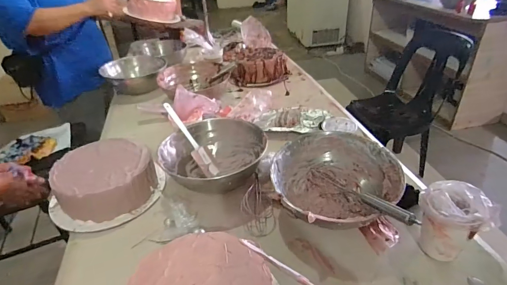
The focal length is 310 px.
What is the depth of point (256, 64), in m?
1.15
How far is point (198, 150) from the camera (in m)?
0.75
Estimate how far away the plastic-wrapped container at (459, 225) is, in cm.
50.4
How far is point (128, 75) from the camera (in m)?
1.13
